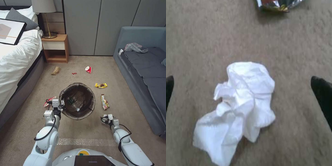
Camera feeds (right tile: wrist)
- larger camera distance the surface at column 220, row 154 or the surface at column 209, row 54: the surface at column 209, row 54
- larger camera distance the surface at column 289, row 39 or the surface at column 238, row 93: the surface at column 289, row 39
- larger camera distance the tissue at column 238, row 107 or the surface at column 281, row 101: the surface at column 281, row 101
